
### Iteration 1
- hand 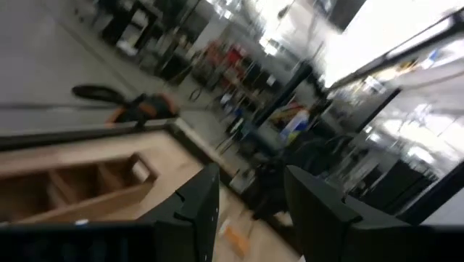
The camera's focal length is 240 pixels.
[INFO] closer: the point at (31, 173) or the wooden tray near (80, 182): the point at (31, 173)
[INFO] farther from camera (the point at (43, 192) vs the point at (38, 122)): the point at (38, 122)
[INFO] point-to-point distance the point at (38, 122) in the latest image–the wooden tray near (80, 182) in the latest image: 148.5 cm
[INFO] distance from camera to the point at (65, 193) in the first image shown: 30.1 cm

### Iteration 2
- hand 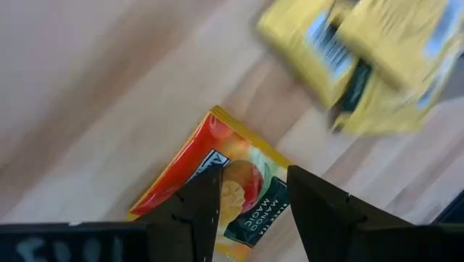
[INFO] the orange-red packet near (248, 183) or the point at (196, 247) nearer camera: the point at (196, 247)
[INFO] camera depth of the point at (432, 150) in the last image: 13.2 cm

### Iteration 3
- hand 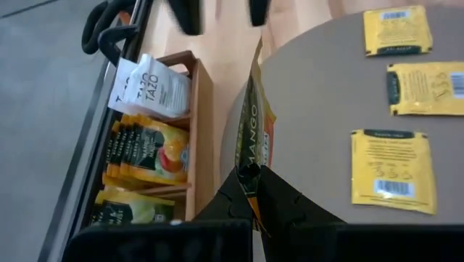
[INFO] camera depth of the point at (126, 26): 40.1 cm
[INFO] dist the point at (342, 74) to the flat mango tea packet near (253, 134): 23.3 cm

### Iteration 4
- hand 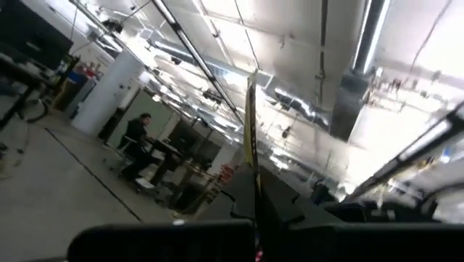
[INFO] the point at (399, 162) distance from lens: 261.9 cm
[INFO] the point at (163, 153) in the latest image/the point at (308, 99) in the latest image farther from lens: the point at (163, 153) in the latest image
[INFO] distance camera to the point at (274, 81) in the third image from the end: 8.4 cm
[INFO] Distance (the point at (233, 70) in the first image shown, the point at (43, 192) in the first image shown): 381.2 cm
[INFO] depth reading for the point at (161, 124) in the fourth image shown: 515.1 cm
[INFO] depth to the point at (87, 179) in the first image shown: 36.5 cm
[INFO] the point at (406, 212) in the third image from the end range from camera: 15.2 cm
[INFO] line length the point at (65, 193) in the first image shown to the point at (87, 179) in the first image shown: 6.4 cm
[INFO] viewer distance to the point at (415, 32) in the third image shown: 26.9 cm
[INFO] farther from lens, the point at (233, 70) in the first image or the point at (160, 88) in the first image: the point at (233, 70) in the first image
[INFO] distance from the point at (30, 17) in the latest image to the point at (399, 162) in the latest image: 423.1 cm
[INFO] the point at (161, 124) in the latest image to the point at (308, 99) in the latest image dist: 309.2 cm
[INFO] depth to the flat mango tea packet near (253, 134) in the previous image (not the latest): 9.3 cm
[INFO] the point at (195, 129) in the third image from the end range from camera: 8.4 cm
